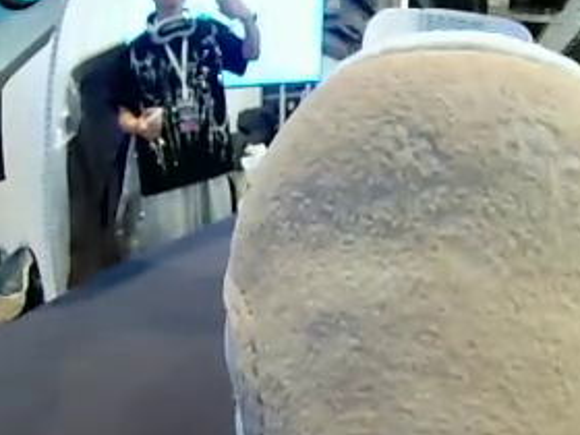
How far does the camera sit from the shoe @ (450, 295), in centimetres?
about 5.0 centimetres
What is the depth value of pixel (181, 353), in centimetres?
about 25.1 centimetres
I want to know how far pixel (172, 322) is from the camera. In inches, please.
about 11.8 inches
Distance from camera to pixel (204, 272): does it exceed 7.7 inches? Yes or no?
yes
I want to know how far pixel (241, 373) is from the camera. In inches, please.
about 2.6 inches
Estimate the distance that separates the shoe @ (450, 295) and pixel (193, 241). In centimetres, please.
about 53.9 centimetres
